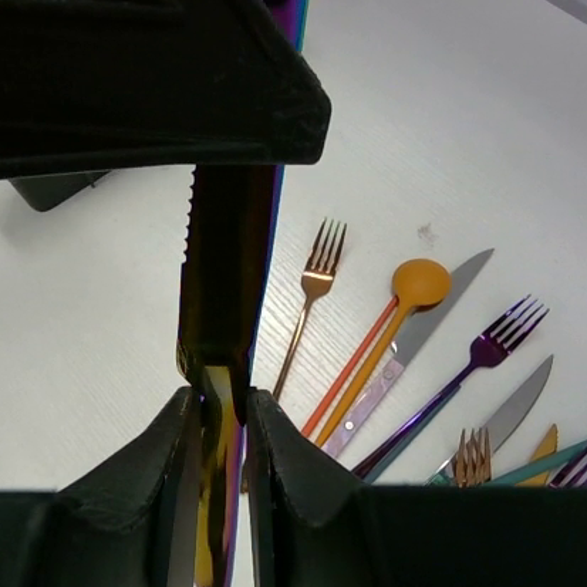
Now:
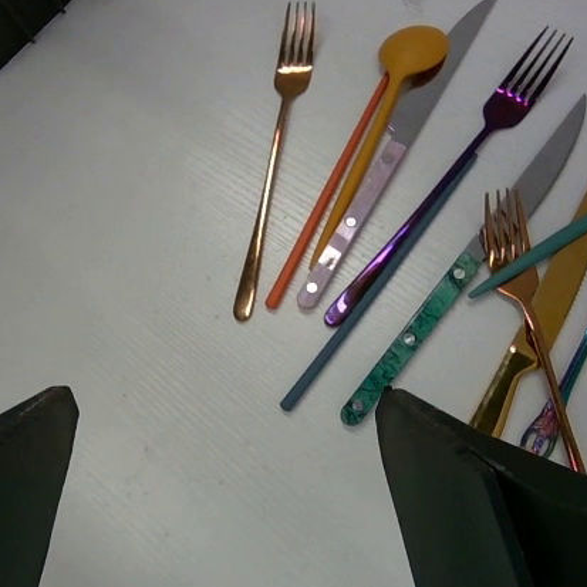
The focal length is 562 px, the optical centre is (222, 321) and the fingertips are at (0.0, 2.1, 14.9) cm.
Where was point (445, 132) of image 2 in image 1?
[438, 358]
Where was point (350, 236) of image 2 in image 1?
[346, 438]
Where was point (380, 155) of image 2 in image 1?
[381, 370]
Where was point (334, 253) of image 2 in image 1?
[331, 449]
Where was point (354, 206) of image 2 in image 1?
[354, 412]
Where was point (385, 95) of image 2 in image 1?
[392, 318]
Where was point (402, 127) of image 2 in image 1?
[403, 347]
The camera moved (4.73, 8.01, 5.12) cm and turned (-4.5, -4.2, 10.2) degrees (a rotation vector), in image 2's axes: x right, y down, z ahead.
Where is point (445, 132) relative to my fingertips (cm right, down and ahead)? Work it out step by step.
Same point in image 1: (438, 358)
Lens distortion: small
Corrected for the turn = (438, 358) rotated by (4.5, 4.2, -10.2) degrees = (486, 271)
Shift in y = 271 - 132 = 139 px
Pixels from centre = 271 - 321 = -50 px
Depth = (focal length * move down - pixels from centre * move ahead) / shift = (562 * 8.01 - (-50) * 5.12) / 139 = (4501.62 - (-256)) / 139 = 4757.62 / 139 = 34.2 cm
Right of the camera: about 13.7 cm
Down from the camera: about -11.6 cm
From the fingertips = (right, down, depth) - fingertips = (13.7, -11.6, 34.2) - (0.0, 2.1, 14.9) = (13.7, -13.7, 19.3) cm
Between the fingers? no
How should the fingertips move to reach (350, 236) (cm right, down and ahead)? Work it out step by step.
Same point in image 1: (346, 438)
Lens distortion: small
Corrected for the turn = (346, 438) rotated by (4.5, 4.2, -10.2) degrees = (403, 367)
Shift in y = 367 - 236 = 131 px
Pixels from centre = 367 - 321 = 46 px
Depth = (focal length * move down - pixels from centre * move ahead) / shift = (562 * 8.01 - 46 * 5.12) / 131 = (4501.62 - 235.52) / 131 = 4266.1 / 131 = 32.6 cm
Right of the camera = (x - centre x) * depth / focal length = (350 - 222) * 32.6 / 562 = 7.4 cm
Down from the camera = (y - centre y) * depth / focal length = (236 - 321) * 32.6 / 562 = -4.9 cm
From the fingertips = (right, down, depth) - fingertips = (7.4, -4.9, 32.6) - (0.0, 2.1, 14.9) = (7.4, -7.0, 17.7) cm
Between the fingers? no
